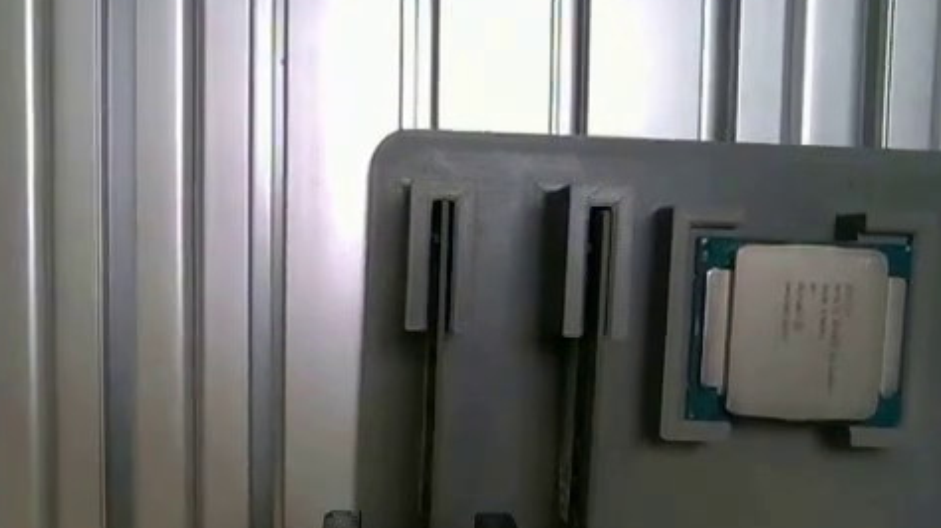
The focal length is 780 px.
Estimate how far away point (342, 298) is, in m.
0.21
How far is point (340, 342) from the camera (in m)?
0.21
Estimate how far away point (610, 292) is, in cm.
17.9
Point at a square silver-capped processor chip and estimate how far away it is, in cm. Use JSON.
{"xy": [808, 302], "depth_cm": 18.6}
